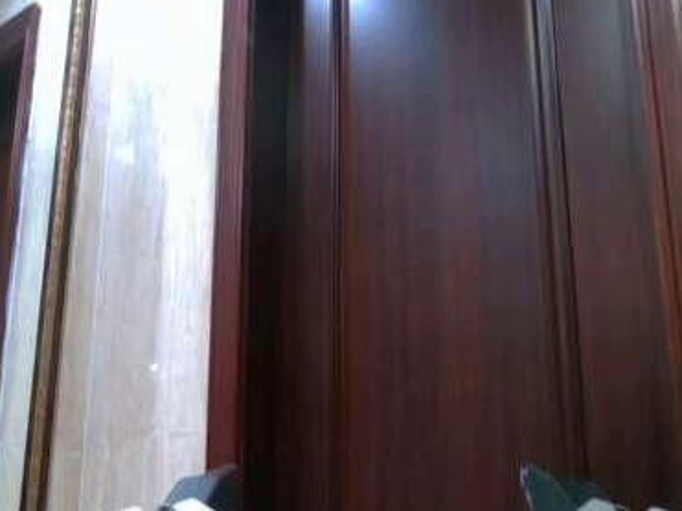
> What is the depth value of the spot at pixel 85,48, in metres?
about 1.368m
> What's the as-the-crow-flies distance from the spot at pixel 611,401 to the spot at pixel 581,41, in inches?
about 16.3in
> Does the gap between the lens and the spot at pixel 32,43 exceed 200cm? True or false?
false
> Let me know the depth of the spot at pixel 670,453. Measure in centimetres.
about 69.9cm
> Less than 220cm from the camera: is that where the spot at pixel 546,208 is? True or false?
true
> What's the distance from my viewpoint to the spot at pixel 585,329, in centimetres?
about 84.7cm
